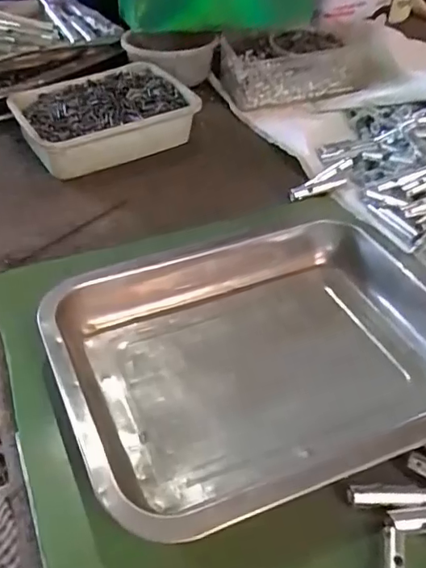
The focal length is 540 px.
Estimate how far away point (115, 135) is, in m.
0.564
